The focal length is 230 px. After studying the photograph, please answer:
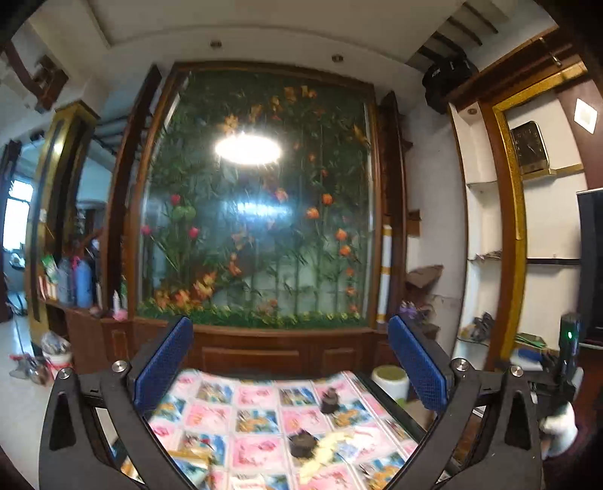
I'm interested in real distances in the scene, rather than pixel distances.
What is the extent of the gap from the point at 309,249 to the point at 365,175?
754 mm

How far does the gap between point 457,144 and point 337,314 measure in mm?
1536

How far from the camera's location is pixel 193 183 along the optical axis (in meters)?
1.496

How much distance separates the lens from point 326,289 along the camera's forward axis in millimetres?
1687

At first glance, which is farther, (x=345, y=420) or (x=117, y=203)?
(x=117, y=203)

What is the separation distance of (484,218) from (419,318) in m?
0.939

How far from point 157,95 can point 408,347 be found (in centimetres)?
248.0

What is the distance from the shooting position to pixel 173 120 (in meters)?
1.479

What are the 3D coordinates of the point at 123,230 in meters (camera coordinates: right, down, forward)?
(-1.317, -0.135, 1.495)

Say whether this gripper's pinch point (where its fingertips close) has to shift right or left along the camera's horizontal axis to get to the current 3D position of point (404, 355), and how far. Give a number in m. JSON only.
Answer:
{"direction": "right", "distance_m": 0.054}

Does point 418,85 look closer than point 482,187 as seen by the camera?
No

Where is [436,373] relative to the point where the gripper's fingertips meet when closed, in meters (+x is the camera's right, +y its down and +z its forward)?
(0.055, 0.013, -0.066)

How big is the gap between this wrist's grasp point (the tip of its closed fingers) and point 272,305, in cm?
152.7

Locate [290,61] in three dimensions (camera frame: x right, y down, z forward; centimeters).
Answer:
(-0.1, -161.1, 154.9)

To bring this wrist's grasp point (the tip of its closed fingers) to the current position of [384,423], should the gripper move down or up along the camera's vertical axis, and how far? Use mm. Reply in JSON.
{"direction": "down", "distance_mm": 505}

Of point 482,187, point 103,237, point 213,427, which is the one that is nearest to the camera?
point 213,427

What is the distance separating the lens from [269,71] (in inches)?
62.39

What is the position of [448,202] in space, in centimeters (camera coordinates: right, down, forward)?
(133.1, -37.7, 159.9)

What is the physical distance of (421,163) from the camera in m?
1.934

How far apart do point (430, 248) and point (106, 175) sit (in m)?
5.529

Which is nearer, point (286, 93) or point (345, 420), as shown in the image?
point (345, 420)

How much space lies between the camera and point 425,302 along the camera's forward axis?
173.4cm

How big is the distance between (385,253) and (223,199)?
1.314 meters

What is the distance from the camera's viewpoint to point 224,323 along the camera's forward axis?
1.507m

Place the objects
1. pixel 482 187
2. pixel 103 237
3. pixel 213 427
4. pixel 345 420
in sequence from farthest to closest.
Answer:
pixel 103 237 > pixel 482 187 > pixel 345 420 > pixel 213 427

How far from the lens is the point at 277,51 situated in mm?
1418

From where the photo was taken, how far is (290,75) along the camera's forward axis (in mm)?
1626
